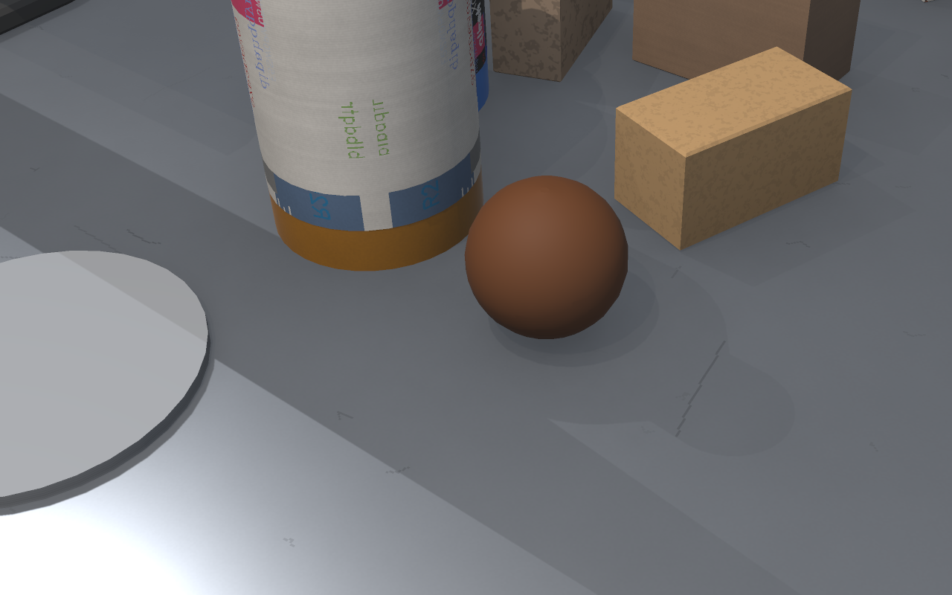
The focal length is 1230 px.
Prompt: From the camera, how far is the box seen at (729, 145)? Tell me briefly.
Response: Estimated at 352 millimeters.

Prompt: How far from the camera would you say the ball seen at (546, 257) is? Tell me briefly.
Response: It's 311 millimeters away.

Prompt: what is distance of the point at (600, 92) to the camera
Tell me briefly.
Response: Roughly 441 millimeters.

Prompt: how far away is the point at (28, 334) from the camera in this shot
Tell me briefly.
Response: I'd estimate 348 millimeters.

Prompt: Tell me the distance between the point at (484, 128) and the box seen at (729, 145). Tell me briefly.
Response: It comes to 103 millimeters.

